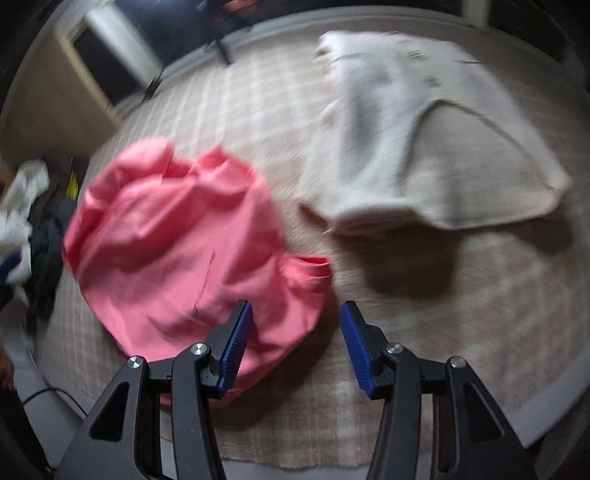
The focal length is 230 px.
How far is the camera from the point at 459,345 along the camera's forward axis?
0.15m

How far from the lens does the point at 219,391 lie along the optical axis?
0.07 metres

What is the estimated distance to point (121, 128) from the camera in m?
0.41

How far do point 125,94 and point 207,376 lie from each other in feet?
2.29

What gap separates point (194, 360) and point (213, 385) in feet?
0.05

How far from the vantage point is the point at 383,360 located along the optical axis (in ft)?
0.27

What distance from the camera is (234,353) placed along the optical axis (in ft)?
0.30

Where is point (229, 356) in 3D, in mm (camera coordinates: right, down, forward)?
(-27, 47, 86)

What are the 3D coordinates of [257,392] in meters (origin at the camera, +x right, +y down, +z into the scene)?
(-0.035, 0.143, 0.185)

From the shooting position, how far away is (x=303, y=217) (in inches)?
8.87

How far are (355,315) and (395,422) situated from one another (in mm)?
65

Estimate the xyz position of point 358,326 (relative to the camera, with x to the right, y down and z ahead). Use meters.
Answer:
(0.032, 0.040, 0.103)

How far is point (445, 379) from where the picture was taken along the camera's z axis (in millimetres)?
64

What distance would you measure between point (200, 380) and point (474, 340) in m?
0.23

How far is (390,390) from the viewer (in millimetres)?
66

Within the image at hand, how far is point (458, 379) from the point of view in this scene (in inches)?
2.35
